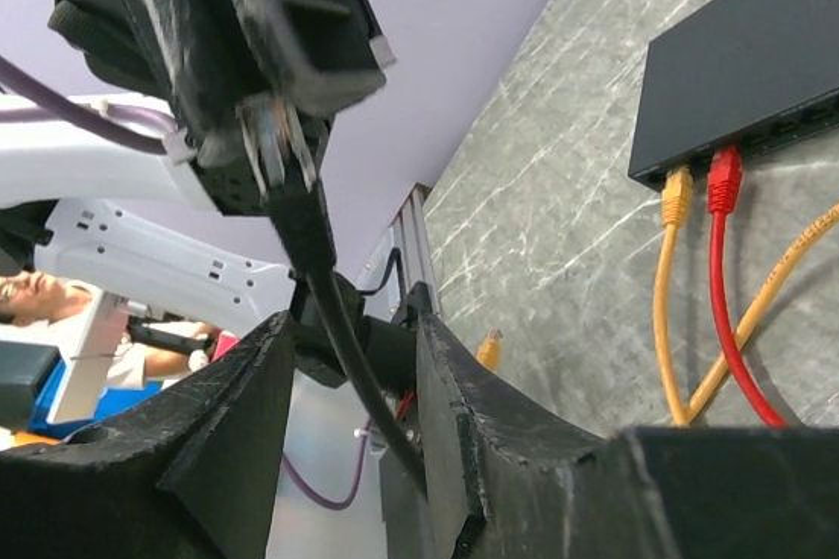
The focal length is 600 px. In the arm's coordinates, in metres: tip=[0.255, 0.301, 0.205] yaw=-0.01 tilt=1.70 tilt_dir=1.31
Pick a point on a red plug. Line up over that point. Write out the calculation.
Red plug: pixel (725, 169)
Spot straight below the gripper: (353, 324)
Error right in the image ≈ 0.054 m
Error up in the image ≈ 0.153 m
Image right, in the arm's axes = (cos(yaw), sin(yaw)) = (cos(-0.01), sin(-0.01)) = (1.000, -0.010)
Image up, in the arm's axes = (-sin(yaw), cos(yaw)) = (0.010, 1.000)
Move = error right × image right + error up × image up = 0.054 × (1.000, -0.010) + 0.153 × (0.010, 1.000) = (0.056, 0.152) m
New position = tip + move = (0.255, 0.301) + (0.056, 0.152) = (0.311, 0.453) m
Distance to move = √(0.056² + 0.152²) = 0.162 m
Lined up to begin with (within 0.02 m)? 0.162 ≥ 0.02, so no
